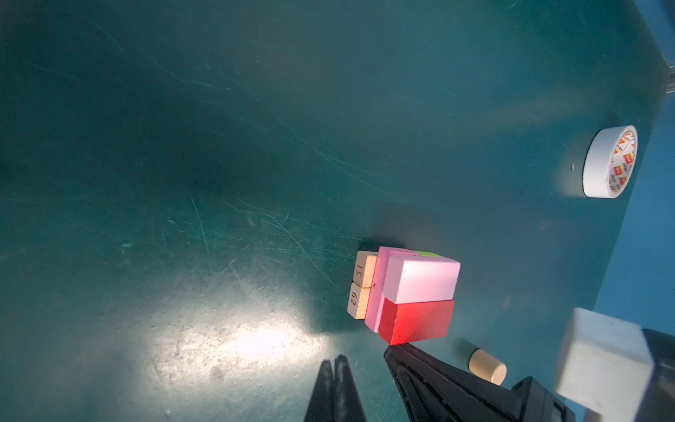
<question>Is pixel (84, 226) at a shallower depth than pixel (489, 109)?
[A] Yes [B] No</question>
<answer>A</answer>
<question>which one is more distant pixel (583, 89) or pixel (288, 238)
[A] pixel (583, 89) [B] pixel (288, 238)</question>
<answer>A</answer>
<question>How much is the distance from pixel (84, 226) to pixel (113, 341)?
[A] 13.4 centimeters [B] 6.1 centimeters [C] 29.3 centimeters</question>
<answer>B</answer>
<question>Please report the distance between the lens and pixel (89, 42).
[A] 4.4 centimeters [B] 10.7 centimeters [C] 6.8 centimeters</question>
<answer>B</answer>
<question>Could you estimate how far pixel (291, 217) is from the camera?
[A] 24.2 centimeters [B] 16.3 centimeters</question>
<answer>B</answer>
<question>Camera distance of pixel (113, 341)?
[A] 13.1 centimeters [B] 3.7 centimeters [C] 7.0 centimeters [D] 2.0 centimeters</question>
<answer>A</answer>
<question>Give the 3D distance separating pixel (291, 217) and pixel (489, 109).
[A] 21.8 centimeters [B] 11.2 centimeters</question>
<answer>A</answer>
